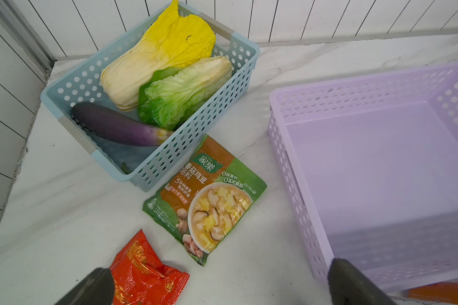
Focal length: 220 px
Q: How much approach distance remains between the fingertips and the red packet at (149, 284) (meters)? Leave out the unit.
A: 0.110
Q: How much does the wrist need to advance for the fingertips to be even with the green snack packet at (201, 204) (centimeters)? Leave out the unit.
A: 19.0
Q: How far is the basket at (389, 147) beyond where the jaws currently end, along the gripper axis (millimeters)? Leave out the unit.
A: 265
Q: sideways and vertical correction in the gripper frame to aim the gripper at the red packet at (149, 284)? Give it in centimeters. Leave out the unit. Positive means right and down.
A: (-7.4, 17.3)
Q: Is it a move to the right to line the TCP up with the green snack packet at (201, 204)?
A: no
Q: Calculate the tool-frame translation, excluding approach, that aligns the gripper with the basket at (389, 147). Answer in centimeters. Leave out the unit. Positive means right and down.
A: (30.3, 6.8)
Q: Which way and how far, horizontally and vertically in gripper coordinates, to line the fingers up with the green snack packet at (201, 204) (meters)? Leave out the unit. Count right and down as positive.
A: (-0.011, 0.120)
